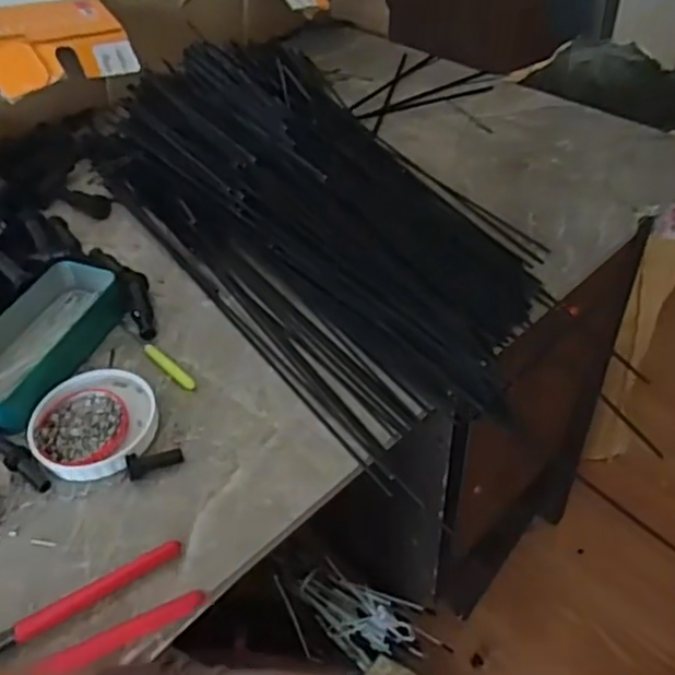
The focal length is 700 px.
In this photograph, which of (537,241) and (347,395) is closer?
(347,395)

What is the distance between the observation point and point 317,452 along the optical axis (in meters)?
0.49

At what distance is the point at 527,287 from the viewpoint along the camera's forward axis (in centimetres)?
59.8

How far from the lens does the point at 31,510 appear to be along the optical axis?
0.47 m

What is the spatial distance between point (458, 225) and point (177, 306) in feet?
0.86

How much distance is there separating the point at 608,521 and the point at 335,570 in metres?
0.55

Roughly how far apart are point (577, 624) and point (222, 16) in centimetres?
112.6

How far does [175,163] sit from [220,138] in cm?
5.3

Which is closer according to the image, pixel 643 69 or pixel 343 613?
pixel 643 69

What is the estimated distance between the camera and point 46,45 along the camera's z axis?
0.77 m

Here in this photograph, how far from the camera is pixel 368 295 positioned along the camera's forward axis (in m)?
0.58

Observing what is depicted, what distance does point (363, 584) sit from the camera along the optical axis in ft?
3.88

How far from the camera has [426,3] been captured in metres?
2.16

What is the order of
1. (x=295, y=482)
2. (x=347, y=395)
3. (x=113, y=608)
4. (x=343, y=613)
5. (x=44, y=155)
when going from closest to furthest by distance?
(x=113, y=608) < (x=295, y=482) < (x=347, y=395) < (x=44, y=155) < (x=343, y=613)

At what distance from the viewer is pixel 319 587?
1.20m

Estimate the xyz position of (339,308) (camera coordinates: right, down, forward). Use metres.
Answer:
(0.001, -0.024, 0.586)

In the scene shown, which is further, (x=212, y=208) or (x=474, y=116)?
(x=474, y=116)

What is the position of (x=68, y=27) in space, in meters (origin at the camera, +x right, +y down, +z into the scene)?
(-0.307, -0.353, 0.793)

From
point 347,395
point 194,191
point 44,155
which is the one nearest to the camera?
point 347,395

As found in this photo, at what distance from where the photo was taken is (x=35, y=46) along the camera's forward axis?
76.3 centimetres

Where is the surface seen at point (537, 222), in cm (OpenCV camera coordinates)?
(19.6, -11.3, 69.1)

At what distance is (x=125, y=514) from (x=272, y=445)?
0.359 ft

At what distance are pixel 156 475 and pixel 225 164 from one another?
1.127 feet
